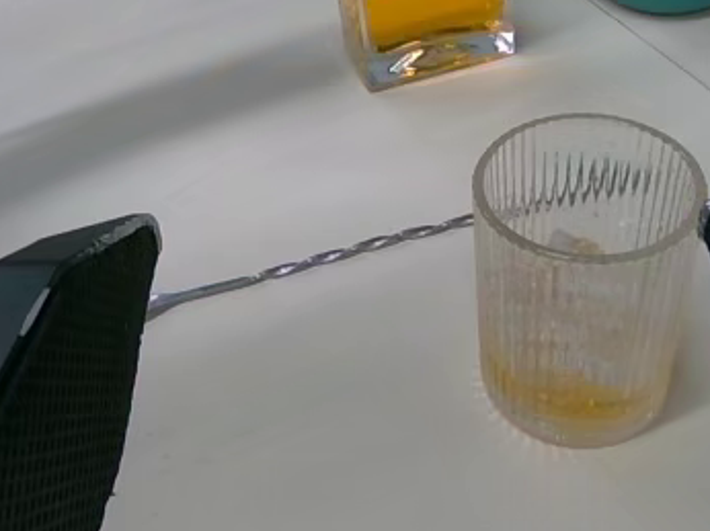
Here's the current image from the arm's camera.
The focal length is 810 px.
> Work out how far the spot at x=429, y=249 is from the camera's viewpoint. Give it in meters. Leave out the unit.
0.354
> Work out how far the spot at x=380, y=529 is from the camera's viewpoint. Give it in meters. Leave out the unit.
0.272
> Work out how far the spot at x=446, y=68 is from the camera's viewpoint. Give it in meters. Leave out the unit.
0.445
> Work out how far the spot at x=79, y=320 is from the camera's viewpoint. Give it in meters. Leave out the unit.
0.076
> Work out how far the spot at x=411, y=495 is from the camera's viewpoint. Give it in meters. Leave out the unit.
0.279
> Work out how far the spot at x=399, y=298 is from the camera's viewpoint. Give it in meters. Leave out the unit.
0.338
